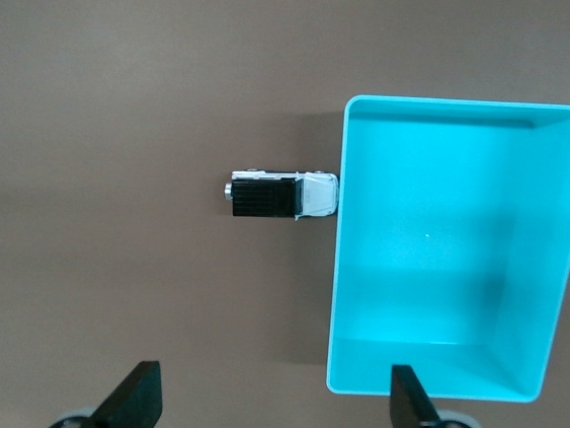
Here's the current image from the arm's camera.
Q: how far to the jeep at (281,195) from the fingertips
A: 286 millimetres.
